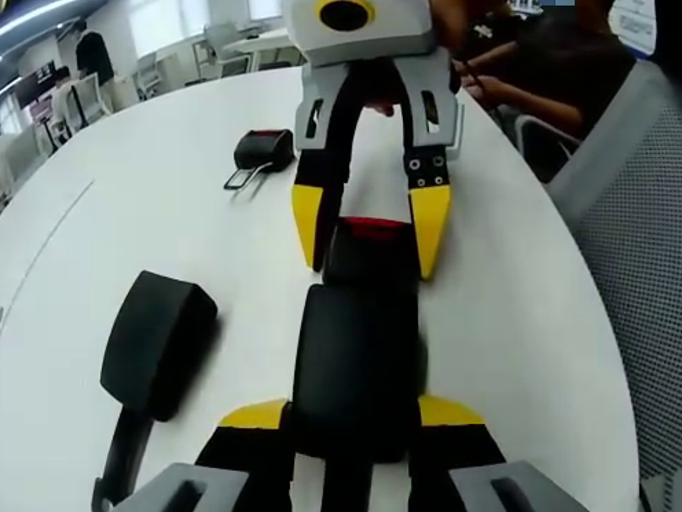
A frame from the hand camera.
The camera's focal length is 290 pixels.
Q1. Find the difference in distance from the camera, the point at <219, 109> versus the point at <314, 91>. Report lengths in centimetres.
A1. 23.1 centimetres

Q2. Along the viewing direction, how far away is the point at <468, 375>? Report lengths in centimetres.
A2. 12.2 centimetres

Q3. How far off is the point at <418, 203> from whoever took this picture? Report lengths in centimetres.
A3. 14.4 centimetres

